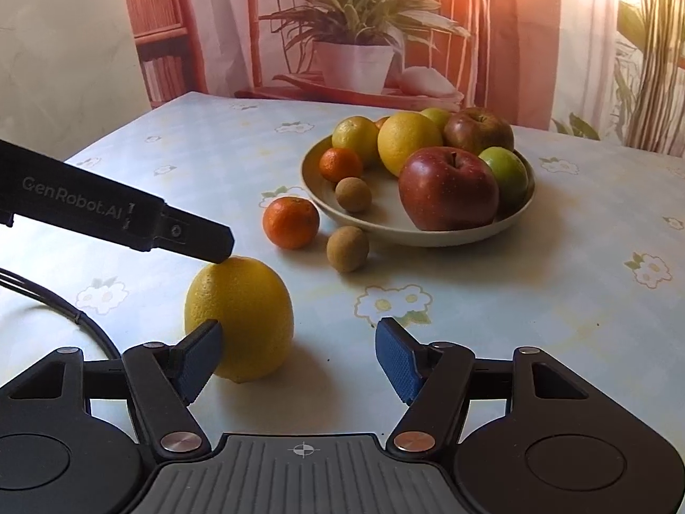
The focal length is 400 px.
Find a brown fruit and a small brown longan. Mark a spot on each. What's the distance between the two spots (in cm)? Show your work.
Brown fruit: pixel (348, 248), depth ≈ 24.4 cm
Small brown longan: pixel (353, 195), depth ≈ 29.0 cm
Difference across the image ≈ 3.8 cm
Depth difference = 29.0 - 24.4 = 4.6 cm
Straight-line distance = √(difference across the image² + depth difference²) = √(3.8² + 4.6²) = 6.0 cm
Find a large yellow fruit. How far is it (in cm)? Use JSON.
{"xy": [406, 131], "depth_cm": 30.0}
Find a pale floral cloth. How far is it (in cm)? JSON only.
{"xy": [618, 272], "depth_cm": 21.3}
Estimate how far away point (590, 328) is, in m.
0.184
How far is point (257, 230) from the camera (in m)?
0.305
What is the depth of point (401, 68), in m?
0.567
